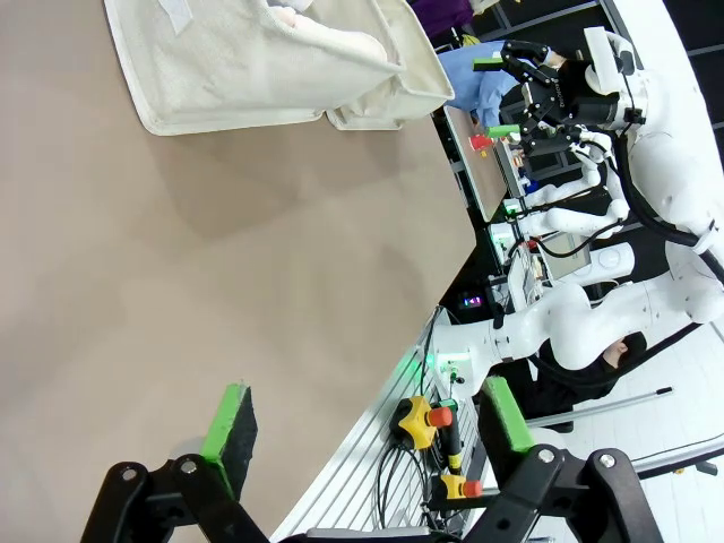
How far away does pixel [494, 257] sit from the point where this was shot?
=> 1.952 m
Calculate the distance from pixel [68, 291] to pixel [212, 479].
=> 0.183 m
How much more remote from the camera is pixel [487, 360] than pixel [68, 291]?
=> 0.736 m
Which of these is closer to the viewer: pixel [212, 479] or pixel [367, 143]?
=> pixel [212, 479]
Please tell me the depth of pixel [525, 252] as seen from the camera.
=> 2.497 m
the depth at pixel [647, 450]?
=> 2.264 m
